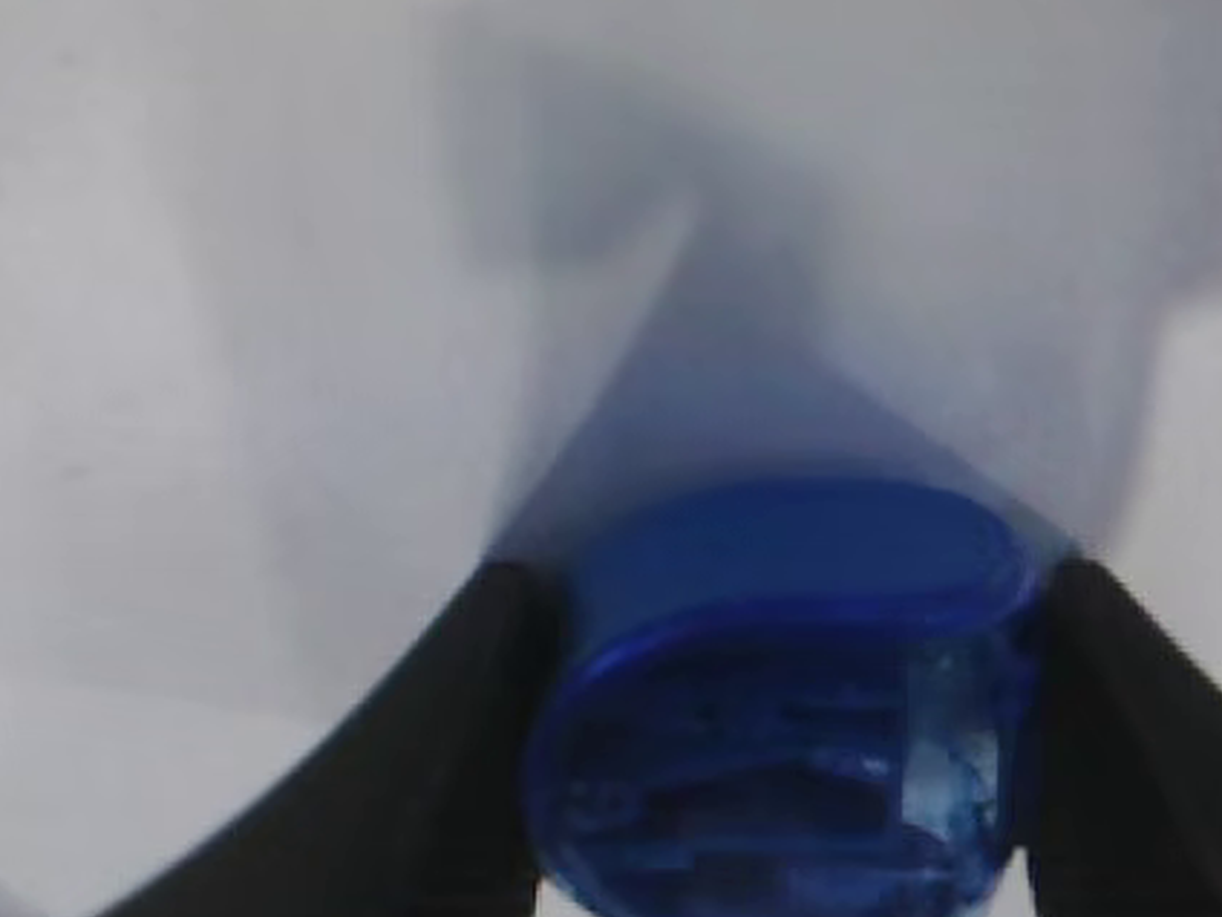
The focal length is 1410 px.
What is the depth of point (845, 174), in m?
0.099
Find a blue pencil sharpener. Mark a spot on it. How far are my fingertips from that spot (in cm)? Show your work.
Where the fingertips would meet: pixel (778, 602), depth ~ 12.1 cm
Blue pencil sharpener: pixel (776, 771), depth ~ 10.2 cm
Ahead = object depth - fingertip depth = 10.2 - 12.1 = -1.9 cm
Right of the fingertips ~ 0.0 cm
Down from the fingertips ~ 0.8 cm
Straight-line distance = sqrt(ahead**2 + right**2 + down**2) = sqrt((-1.9)**2 + 0.0**2 + 0.8**2) = 2.1 cm
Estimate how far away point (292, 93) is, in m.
0.095
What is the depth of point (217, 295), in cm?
10.2
